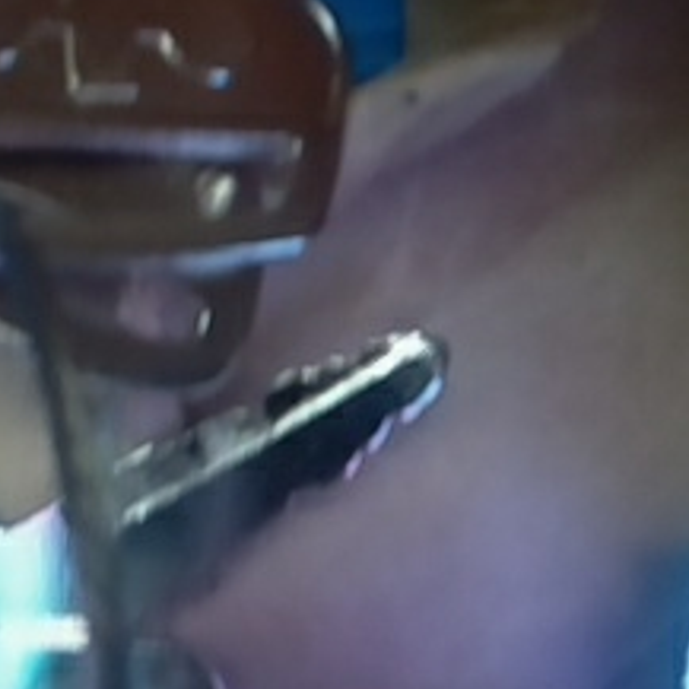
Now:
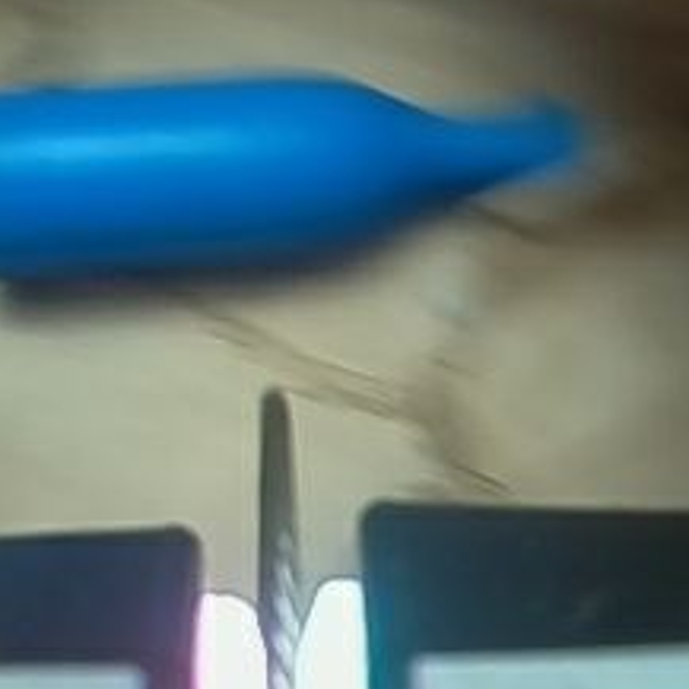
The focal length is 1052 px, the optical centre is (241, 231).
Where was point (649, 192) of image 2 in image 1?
[483, 33]
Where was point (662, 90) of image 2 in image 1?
out of view
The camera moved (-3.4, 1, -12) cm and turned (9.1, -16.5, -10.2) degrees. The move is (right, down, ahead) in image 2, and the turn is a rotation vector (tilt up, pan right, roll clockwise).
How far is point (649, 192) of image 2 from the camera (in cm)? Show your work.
Same point in image 1: (483, 33)
Lens distortion: small
Without the rotation = (483, 33) rotated by (-9.1, 16.5, 10.2) degrees = (848, 269)
Parallax in x = 848 - 649 = 199 px
Pixels from centre = 848 - 241 = 607 px
Depth = (focal length × move right - pixels from centre × move ahead) / parallax = (1052 × (-3.4) - 607 × (-12)) / 199 = (-3576.8 - (-7284)) / 199 = 3707.2 / 199 = 18.6 cm
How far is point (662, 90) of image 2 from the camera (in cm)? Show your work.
Same point in image 1: out of view, so can't triangulate
Depth by eye ≈ 19.6 cm
